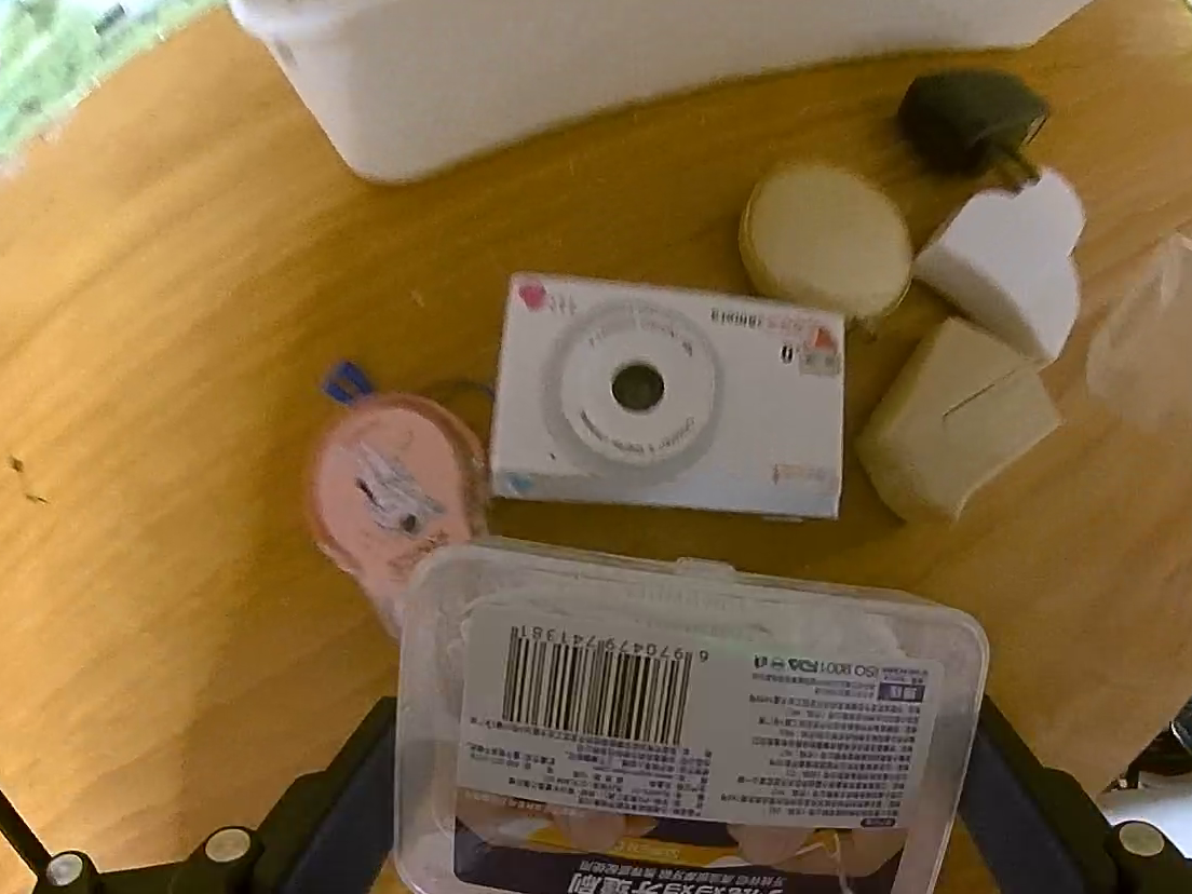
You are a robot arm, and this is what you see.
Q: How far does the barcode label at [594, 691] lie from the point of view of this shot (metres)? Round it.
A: ~0.09 m
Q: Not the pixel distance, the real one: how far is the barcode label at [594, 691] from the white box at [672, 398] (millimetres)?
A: ~82 mm
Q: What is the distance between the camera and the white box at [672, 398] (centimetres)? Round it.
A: ~15 cm
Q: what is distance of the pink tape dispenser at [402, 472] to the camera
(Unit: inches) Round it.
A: ~6 in
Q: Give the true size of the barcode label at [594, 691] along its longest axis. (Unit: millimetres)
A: ~25 mm
